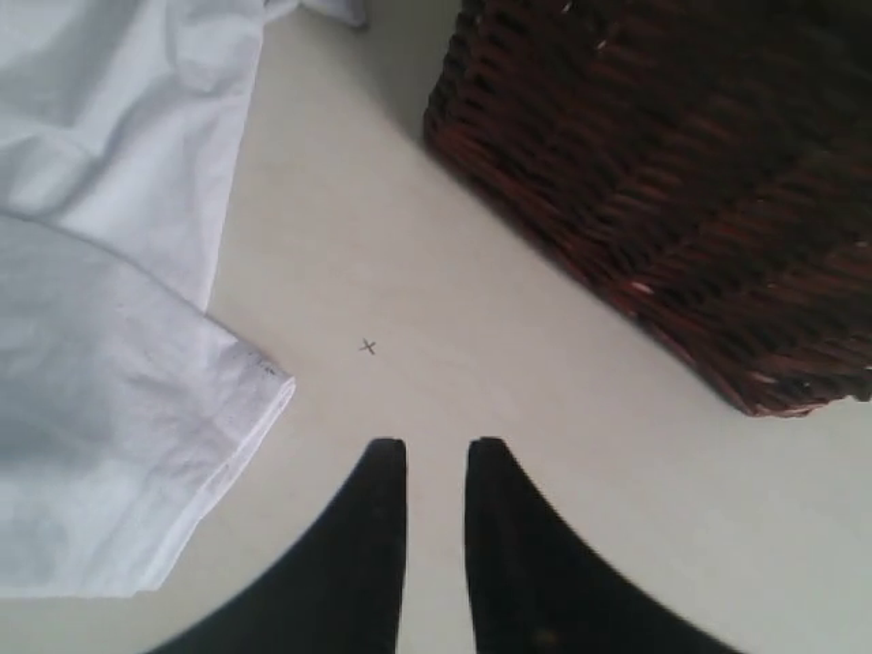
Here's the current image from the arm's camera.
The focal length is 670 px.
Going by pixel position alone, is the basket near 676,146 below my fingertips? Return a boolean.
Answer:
False
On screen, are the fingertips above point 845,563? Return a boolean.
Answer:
True
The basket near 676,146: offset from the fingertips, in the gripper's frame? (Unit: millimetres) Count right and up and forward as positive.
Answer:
[+97, +37, +172]
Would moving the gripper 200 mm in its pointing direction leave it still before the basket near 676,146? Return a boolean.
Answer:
False
